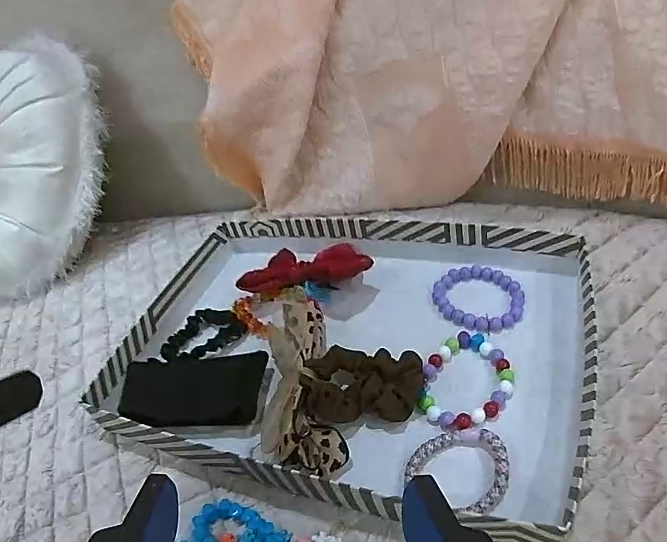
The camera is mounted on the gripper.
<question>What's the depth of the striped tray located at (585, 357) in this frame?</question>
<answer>Approximately 260 mm</answer>
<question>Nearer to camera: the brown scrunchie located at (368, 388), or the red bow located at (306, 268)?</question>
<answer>The brown scrunchie</answer>
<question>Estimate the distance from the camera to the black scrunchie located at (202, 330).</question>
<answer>Approximately 390 mm</answer>
